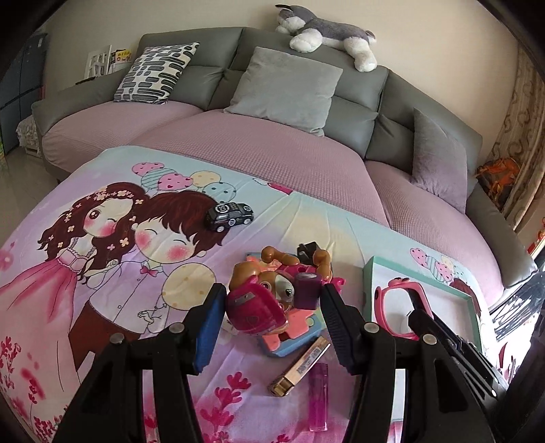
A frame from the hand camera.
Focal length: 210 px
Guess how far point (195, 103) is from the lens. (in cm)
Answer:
84.8cm
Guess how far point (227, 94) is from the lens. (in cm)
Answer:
82.7cm
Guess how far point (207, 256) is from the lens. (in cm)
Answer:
25.6cm
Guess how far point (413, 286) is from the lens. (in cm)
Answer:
14.4cm
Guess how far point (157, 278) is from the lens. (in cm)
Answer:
22.0cm
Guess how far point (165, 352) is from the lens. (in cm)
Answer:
5.8cm
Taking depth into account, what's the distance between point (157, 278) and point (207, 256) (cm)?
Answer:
7.0cm
